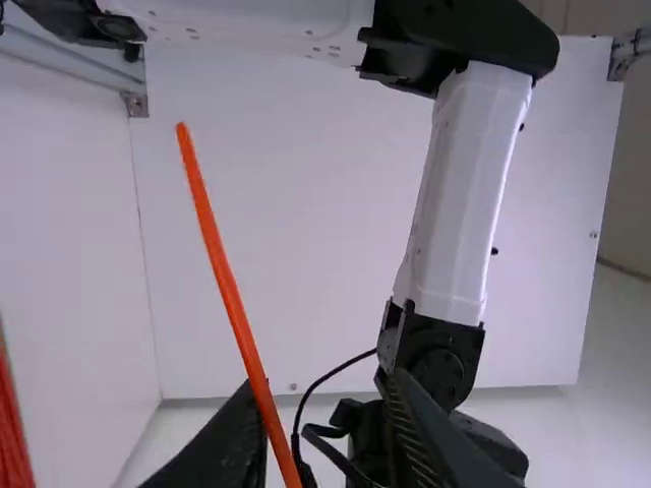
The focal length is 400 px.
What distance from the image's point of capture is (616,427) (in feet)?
2.75

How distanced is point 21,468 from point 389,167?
721 millimetres

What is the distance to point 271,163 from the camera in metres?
0.79

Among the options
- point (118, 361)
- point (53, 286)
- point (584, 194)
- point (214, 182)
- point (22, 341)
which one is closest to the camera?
point (22, 341)

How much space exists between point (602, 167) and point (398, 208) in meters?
0.44

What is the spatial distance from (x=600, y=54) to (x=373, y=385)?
841mm

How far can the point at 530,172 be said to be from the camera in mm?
827

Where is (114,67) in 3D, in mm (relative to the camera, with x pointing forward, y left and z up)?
(619, 333, 284)

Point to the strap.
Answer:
(231, 295)

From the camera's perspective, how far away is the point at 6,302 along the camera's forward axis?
1.431 ft

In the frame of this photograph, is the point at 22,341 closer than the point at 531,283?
Yes

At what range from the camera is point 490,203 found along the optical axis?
274 millimetres

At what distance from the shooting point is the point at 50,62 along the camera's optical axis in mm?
472

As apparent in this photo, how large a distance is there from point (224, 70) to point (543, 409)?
98.3cm

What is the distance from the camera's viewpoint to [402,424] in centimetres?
7.9

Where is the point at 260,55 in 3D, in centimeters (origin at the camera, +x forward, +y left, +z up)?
(74.2, 12.3, 36.1)

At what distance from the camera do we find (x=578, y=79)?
790 mm

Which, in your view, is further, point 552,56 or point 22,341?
point 22,341
